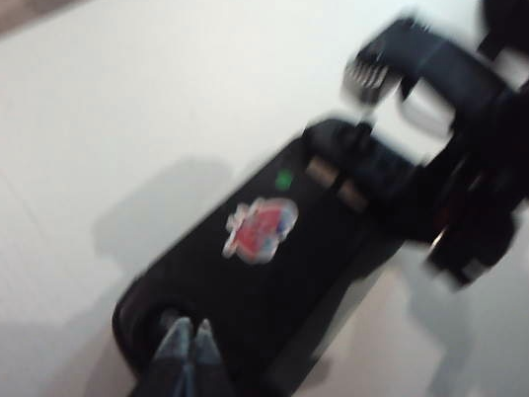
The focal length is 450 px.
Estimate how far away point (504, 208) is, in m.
0.24
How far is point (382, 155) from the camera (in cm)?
29.7
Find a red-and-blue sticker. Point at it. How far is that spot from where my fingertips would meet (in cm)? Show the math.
Where the fingertips would meet: at (192, 341), depth ~ 9.5 cm
Red-and-blue sticker: at (262, 224), depth ~ 26.6 cm
Forward = object depth - fingertip depth = 26.6 - 9.5 = 17.1 cm
Right of the fingertips ~ 2.5 cm
Down from the fingertips ~ 0.0 cm
Distance = sqrt(forward**2 + right**2 + down**2) = sqrt(17.1**2 + 2.5**2 + 0.0**2) = 17.3 cm
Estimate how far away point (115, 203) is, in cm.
27.8
